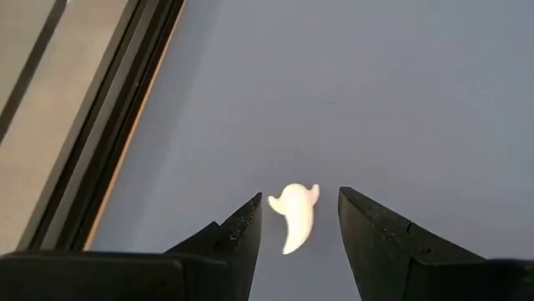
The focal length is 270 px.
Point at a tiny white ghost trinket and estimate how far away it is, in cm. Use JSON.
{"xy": [294, 219], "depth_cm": 12.6}
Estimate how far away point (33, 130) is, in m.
0.832
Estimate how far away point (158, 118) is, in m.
0.157
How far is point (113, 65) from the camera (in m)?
0.151
